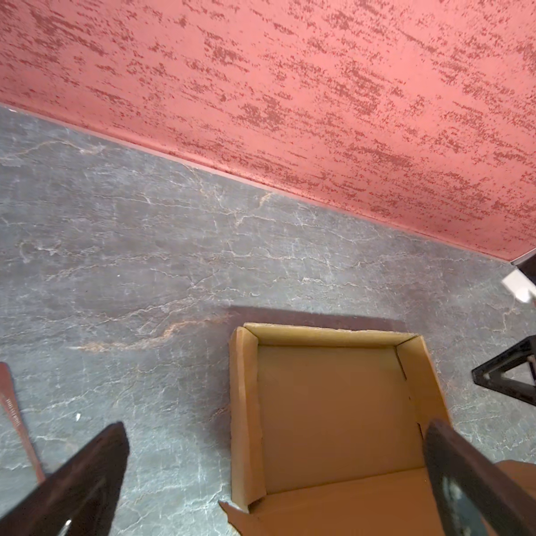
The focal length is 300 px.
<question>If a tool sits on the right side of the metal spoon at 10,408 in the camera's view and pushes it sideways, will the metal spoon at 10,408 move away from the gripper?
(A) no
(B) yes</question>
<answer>B</answer>
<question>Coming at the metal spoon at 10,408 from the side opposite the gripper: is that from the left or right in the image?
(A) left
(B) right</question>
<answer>A</answer>
